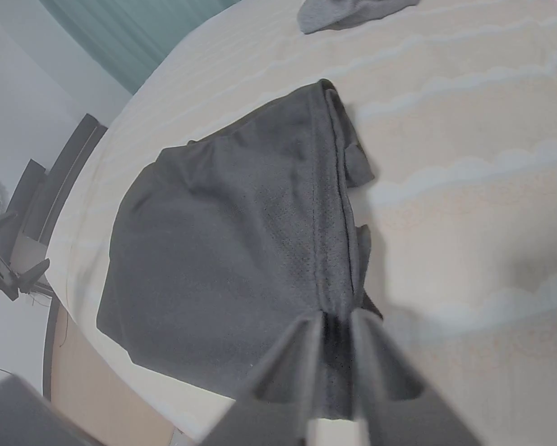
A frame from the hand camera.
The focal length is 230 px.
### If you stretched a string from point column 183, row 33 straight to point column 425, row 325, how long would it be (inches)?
85.4

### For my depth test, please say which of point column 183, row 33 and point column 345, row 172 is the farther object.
point column 183, row 33

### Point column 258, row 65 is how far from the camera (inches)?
11.9

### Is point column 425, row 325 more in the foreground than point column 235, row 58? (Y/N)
Y

